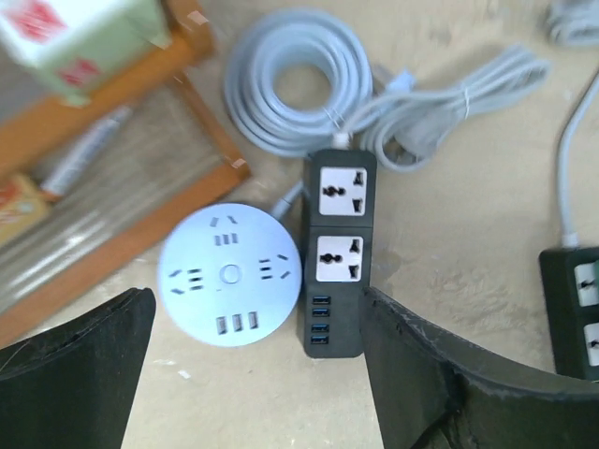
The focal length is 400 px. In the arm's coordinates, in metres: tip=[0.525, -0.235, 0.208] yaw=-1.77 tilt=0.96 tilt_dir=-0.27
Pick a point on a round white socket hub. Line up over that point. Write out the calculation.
Round white socket hub: pixel (229, 273)
Going straight down, the gripper lands at: (243, 287)
Error right in the image ≈ -0.010 m
Error up in the image ≈ 0.010 m
Image right, in the arm's axes = (cos(yaw), sin(yaw)) = (cos(-1.77), sin(-1.77)) = (-0.198, -0.980)
Image up, in the arm's axes = (-sin(yaw), cos(yaw)) = (0.980, -0.198)
Move = error right * image right + error up * image up = -0.010 * (-0.198, -0.980) + 0.010 * (0.980, -0.198) = (0.012, 0.008) m
Goal = tip + move = (0.525, -0.235) + (0.012, 0.008) = (0.537, -0.227) m
Distance to move = sqrt(0.012^2 + 0.008^2) = 0.014 m
Lined up already (within 0.02 m)? 0.014 < 0.02, so yes
